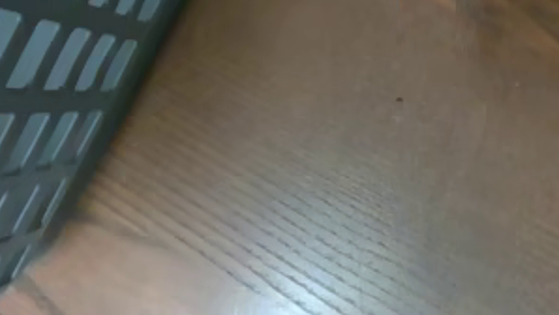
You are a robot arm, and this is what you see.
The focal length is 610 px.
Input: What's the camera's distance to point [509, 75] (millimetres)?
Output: 298 millimetres.
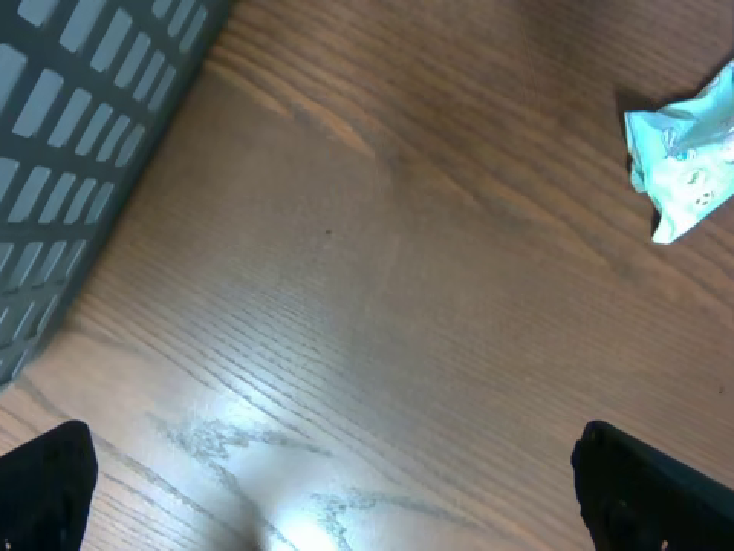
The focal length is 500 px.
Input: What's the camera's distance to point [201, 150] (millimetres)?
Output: 316 millimetres.
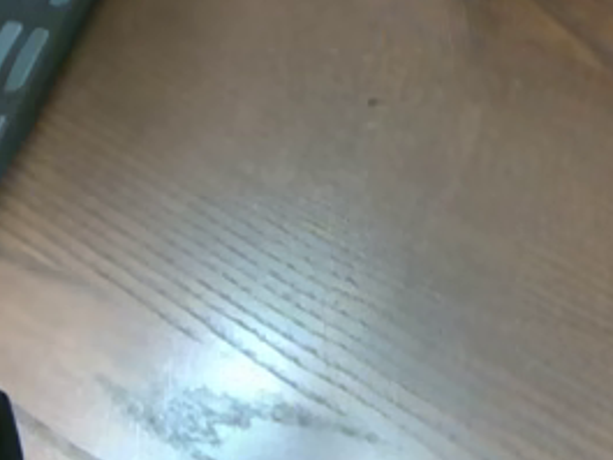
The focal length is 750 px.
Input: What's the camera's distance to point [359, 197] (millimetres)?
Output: 321 millimetres.
